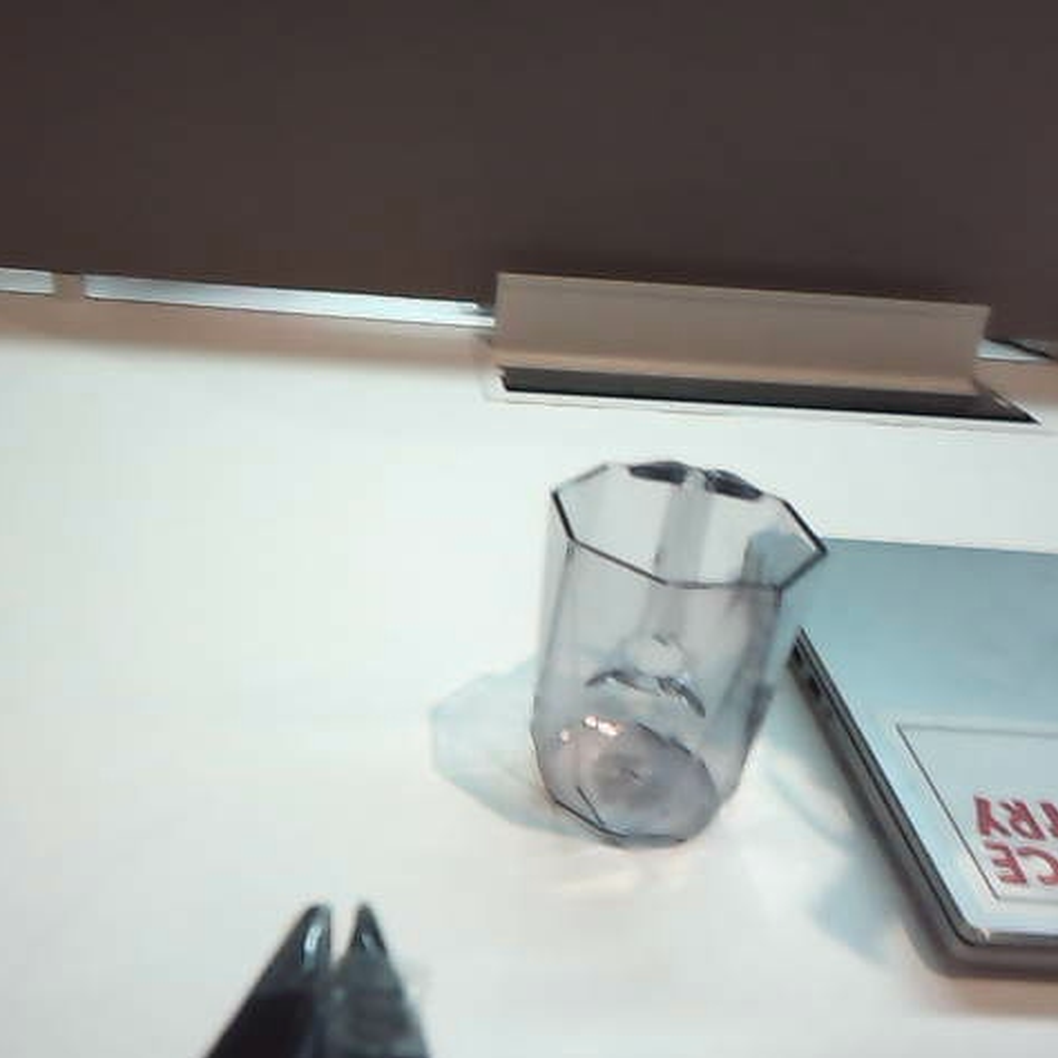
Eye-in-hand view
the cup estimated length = 12 cm
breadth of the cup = 7 cm
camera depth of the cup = 29 cm
